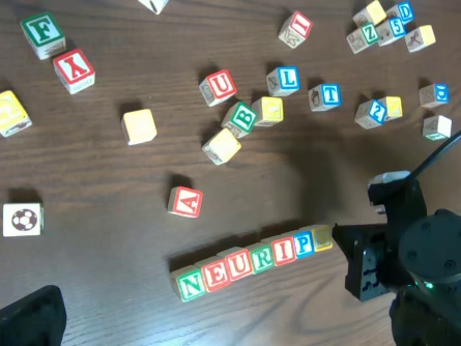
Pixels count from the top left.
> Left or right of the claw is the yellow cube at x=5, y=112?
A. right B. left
B.
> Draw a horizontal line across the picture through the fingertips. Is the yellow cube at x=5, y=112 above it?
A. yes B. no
A.
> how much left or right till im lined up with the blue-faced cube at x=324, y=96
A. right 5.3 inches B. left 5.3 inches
A.
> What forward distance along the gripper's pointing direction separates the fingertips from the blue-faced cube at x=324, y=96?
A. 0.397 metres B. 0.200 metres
A.
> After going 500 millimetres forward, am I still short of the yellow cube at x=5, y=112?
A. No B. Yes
A.
